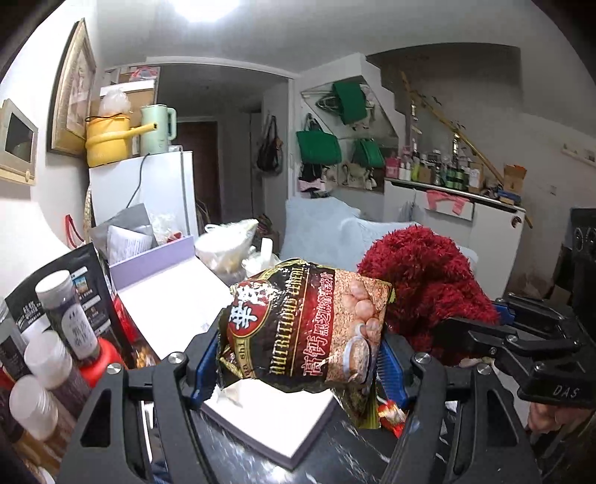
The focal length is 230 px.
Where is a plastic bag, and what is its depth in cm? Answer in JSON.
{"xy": [222, 249], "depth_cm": 54.5}
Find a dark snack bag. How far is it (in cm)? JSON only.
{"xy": [303, 325], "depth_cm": 7.9}
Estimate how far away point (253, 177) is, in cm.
313.3
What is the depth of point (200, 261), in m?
0.527
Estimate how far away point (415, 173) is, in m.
1.569
